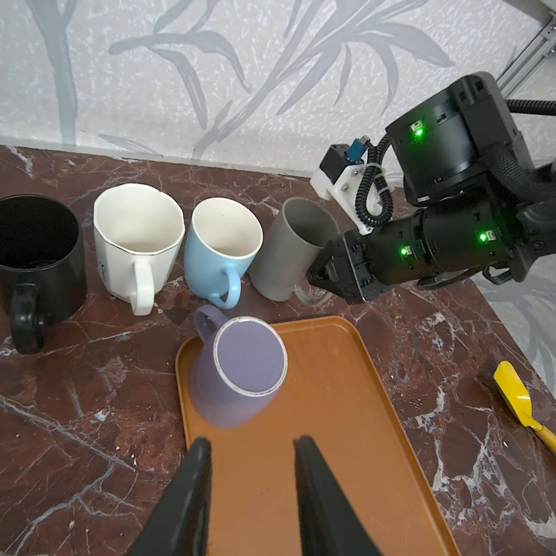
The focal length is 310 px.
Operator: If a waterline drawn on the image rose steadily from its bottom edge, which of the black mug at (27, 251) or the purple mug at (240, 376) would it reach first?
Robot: The purple mug
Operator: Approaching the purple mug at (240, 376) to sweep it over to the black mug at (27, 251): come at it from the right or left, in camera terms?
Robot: Right
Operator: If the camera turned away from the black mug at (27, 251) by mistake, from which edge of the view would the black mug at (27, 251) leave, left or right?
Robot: Left
